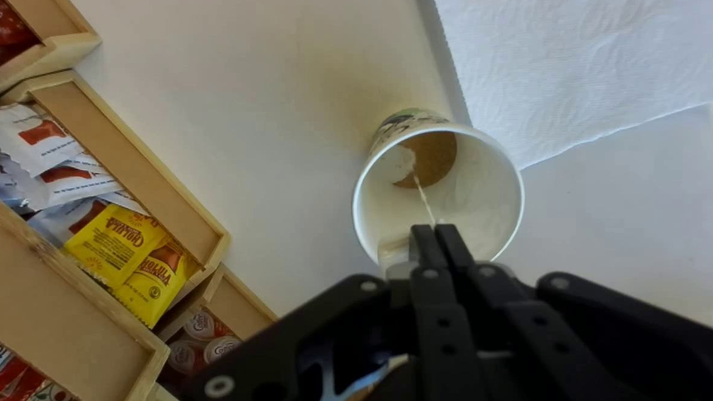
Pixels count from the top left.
**Question:** From the camera, how far is pixel column 129, row 50?
**Answer:** 12.4 inches

**Question:** Can you see whether pixel column 374, row 96 or pixel column 270, row 283 is farther from the camera?
**Answer:** pixel column 270, row 283

**Question:** Tell me the distance between pixel column 129, row 50 and the thin white stream near column 424, row 199.
**Answer:** 9.4 inches

**Question:** i need the depth for pixel column 625, row 207
**Answer:** 14.2 inches

**Question:** How far back from the lens is the thin white stream near column 424, row 199?
**Answer:** 13.0 inches

**Question:** I'd like the distance from the camera to pixel column 248, row 205.
**Answer:** 14.3 inches

**Question:** Not the pixel distance, the real one: how far is pixel column 625, row 207 from pixel column 374, row 96?
**Answer:** 8.8 inches

